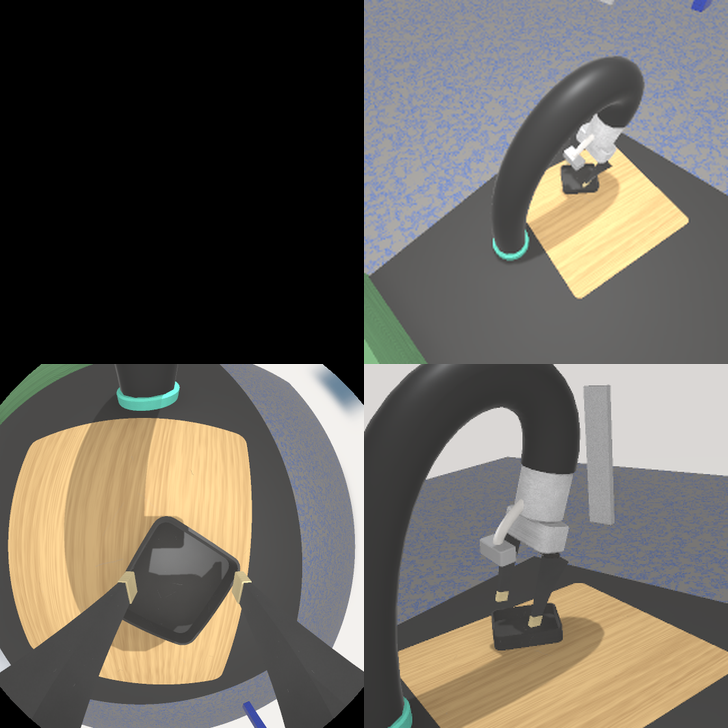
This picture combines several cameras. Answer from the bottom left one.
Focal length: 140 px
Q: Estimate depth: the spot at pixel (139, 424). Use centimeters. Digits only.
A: 12.5
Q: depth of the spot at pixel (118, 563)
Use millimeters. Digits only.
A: 130
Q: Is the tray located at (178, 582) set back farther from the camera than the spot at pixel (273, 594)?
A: No.
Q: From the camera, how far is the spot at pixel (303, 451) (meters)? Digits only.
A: 1.240
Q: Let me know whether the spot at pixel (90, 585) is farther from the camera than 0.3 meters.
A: No.
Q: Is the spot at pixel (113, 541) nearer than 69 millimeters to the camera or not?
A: No.
